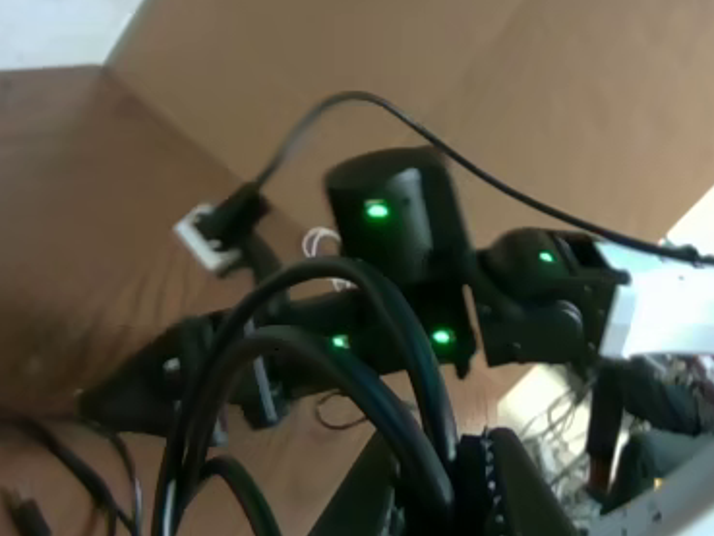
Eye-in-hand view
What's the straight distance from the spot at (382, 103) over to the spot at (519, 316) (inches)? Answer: 25.9 in
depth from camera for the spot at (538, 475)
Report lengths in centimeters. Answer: 7.6 cm
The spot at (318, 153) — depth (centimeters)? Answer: 96.9 cm
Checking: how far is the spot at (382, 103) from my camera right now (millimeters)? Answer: 915 mm
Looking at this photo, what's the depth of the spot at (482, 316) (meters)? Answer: 0.320 m
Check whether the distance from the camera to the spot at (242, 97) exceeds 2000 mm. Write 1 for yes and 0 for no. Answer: 0
